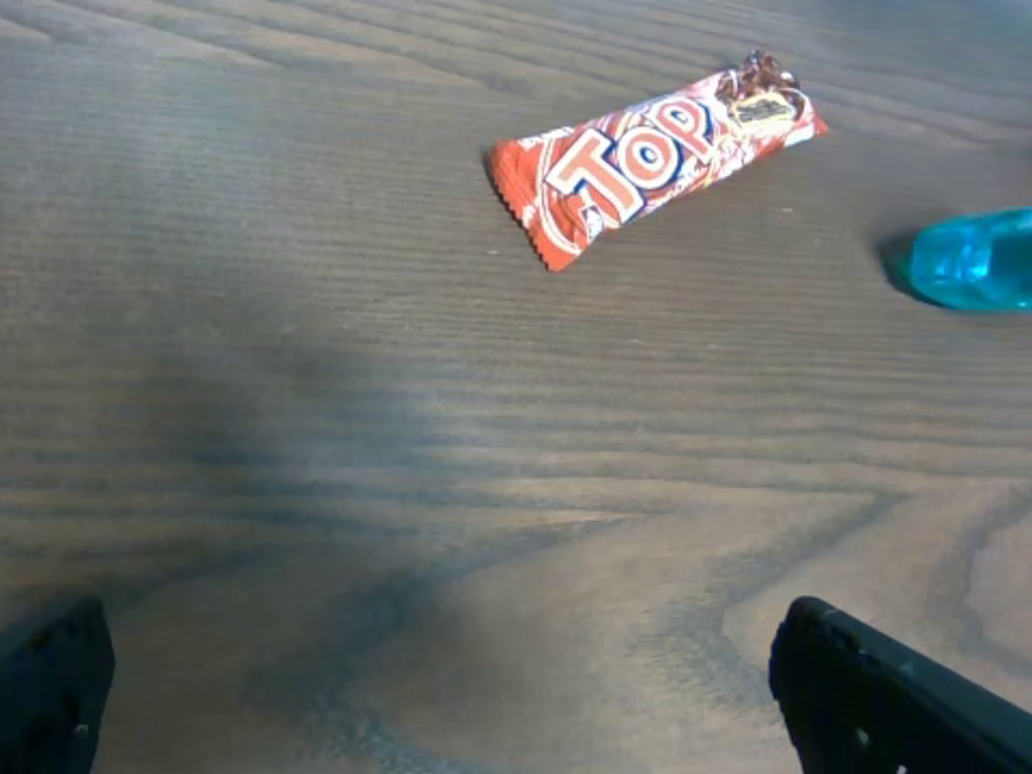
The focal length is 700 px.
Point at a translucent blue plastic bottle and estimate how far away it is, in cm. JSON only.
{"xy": [1018, 259], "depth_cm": 26.7}
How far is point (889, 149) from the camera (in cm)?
34.4
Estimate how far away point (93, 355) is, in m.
0.193
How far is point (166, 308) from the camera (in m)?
0.205
